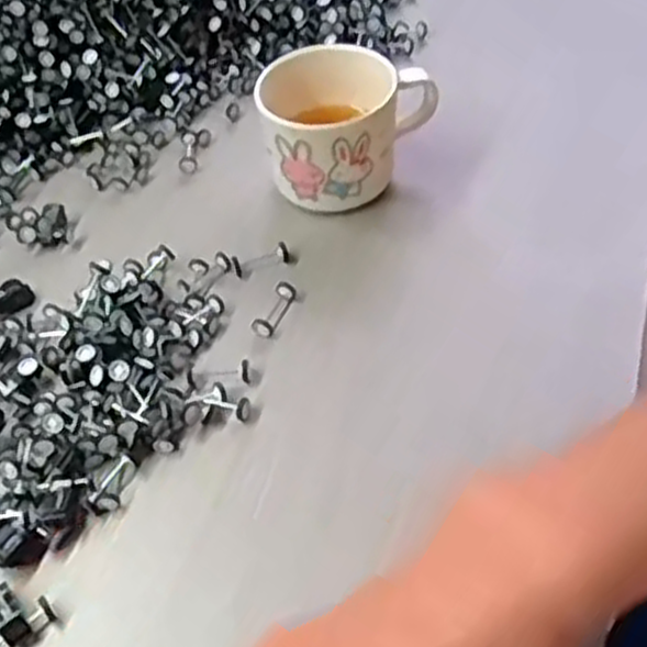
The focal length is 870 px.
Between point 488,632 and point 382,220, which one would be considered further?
point 382,220

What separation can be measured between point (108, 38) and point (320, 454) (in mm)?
316

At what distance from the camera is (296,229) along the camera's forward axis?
0.472 m

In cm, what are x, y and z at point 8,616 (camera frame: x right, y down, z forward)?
(-12.2, 11.4, 33.1)

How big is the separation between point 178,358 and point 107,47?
0.233 m

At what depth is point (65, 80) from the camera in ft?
1.742

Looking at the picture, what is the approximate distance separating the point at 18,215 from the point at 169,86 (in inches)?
5.02

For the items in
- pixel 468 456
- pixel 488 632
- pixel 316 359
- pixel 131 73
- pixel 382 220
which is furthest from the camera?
pixel 131 73

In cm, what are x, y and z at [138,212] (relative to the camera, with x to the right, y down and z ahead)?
(-10.7, -6.4, 49.5)

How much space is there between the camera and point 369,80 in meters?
0.470

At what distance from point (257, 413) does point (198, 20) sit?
0.977 ft

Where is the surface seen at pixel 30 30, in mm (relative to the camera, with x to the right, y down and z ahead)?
(-179, -179, 517)

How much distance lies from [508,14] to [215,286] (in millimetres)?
377

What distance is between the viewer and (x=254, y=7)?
56.2cm

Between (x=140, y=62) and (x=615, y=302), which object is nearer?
(x=615, y=302)

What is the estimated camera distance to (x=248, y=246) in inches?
18.23

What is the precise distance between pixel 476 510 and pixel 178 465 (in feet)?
0.508

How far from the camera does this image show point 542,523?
0.268 meters

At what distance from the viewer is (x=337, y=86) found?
0.482 metres

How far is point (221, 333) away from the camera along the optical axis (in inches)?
16.93

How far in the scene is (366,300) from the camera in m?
0.447

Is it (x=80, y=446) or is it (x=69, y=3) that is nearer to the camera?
(x=80, y=446)

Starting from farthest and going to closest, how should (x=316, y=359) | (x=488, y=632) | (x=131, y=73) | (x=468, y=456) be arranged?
(x=131, y=73)
(x=316, y=359)
(x=468, y=456)
(x=488, y=632)
